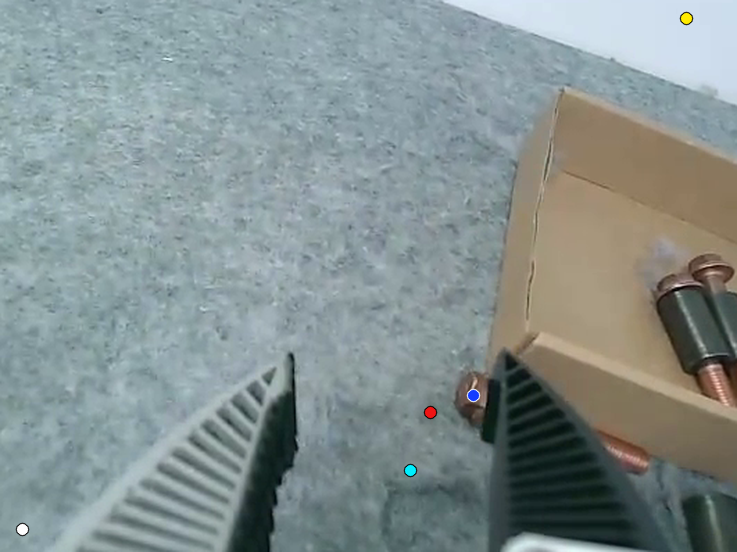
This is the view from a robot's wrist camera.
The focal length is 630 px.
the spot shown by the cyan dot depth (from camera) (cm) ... 20.2
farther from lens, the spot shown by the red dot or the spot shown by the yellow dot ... spot shown by the yellow dot
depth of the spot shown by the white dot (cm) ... 16.5
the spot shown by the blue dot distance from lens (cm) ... 21.4
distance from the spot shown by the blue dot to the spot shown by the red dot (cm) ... 1.6
